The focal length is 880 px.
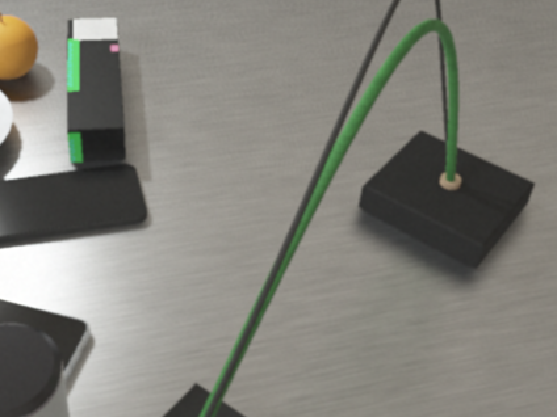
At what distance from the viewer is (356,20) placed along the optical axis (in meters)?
0.995

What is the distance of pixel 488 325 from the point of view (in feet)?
2.229

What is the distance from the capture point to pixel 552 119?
88.3 centimetres

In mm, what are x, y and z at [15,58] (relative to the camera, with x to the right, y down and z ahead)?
(-253, -144, 828)

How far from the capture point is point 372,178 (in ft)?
2.466

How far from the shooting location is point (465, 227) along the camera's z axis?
717mm

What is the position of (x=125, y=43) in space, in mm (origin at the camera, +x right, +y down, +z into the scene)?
(-163, -176, 924)

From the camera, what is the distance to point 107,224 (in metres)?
0.717

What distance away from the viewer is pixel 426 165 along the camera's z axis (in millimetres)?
770

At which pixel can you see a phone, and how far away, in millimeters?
(51, 205), 724 millimeters

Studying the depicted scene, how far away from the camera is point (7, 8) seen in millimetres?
958
